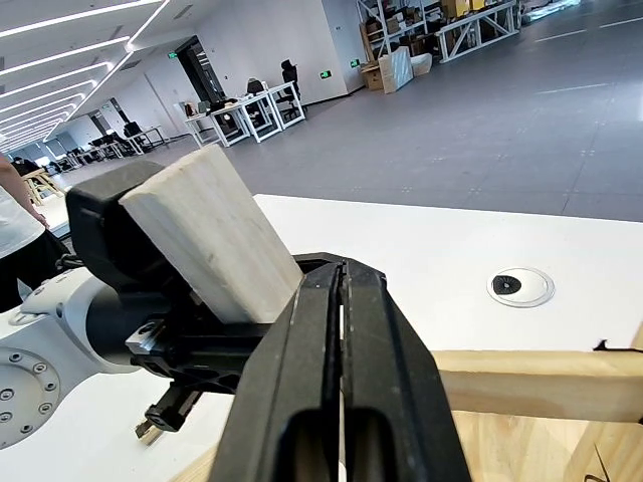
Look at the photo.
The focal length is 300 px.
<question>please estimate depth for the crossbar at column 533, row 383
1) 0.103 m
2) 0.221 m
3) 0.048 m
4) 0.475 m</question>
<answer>1) 0.103 m</answer>
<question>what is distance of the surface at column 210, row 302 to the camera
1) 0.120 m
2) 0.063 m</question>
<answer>1) 0.120 m</answer>
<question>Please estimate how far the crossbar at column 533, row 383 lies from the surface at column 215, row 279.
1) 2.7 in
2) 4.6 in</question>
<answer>2) 4.6 in</answer>
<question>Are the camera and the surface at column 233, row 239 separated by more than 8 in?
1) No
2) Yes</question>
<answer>1) No</answer>
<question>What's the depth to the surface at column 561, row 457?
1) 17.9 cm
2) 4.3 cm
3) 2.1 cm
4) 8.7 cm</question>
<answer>1) 17.9 cm</answer>
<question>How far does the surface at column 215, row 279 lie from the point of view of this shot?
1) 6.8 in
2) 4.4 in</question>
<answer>2) 4.4 in</answer>
